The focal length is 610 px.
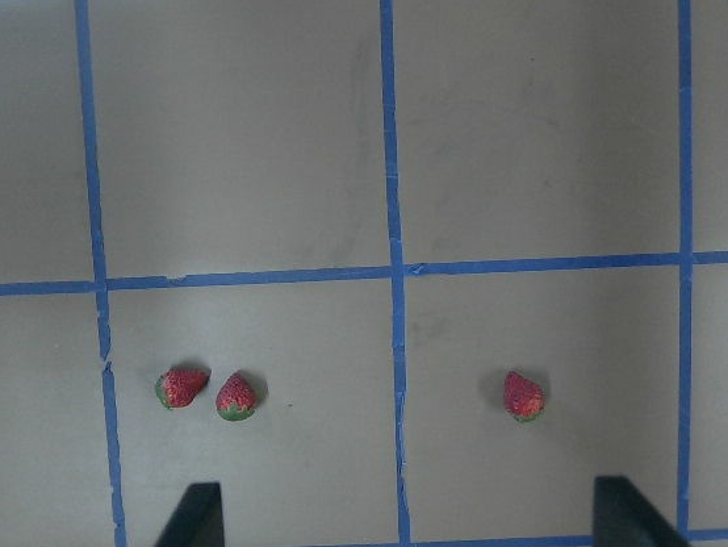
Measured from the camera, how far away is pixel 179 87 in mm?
488

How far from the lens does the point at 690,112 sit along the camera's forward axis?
0.491m

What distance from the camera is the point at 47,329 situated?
19.85 inches

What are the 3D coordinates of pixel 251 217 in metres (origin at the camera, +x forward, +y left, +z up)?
(0.498, 0.092, 0.046)

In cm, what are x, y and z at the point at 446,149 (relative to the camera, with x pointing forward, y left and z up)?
(49.3, -6.6, 10.0)

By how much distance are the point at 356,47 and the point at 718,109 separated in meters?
0.294

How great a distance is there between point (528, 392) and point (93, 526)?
0.384 m

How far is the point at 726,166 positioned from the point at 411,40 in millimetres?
273

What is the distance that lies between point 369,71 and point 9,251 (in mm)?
329

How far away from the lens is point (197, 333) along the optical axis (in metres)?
0.506

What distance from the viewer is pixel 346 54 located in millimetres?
487

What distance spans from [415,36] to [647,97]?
192mm

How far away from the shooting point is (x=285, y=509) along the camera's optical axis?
0.519 m

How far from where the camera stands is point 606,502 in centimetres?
13.9

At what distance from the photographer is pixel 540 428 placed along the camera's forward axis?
0.514m

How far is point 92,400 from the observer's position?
20.07 inches

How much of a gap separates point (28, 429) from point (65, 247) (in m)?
0.158

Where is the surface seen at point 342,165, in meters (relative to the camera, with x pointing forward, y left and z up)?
(0.494, 0.018, 0.088)
